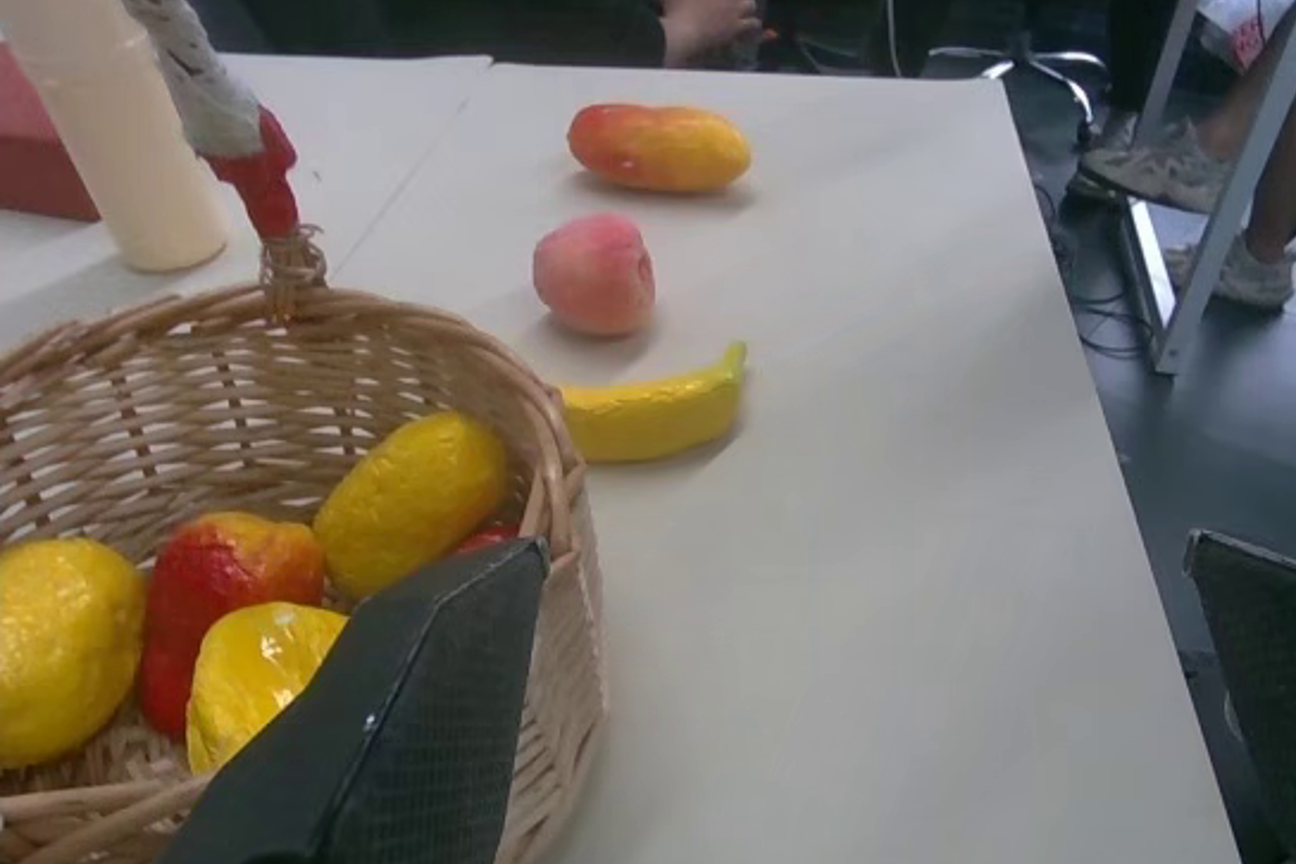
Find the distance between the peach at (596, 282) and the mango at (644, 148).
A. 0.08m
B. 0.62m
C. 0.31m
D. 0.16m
D

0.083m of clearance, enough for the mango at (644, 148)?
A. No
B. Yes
B

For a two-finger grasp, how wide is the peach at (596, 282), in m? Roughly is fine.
0.05m.

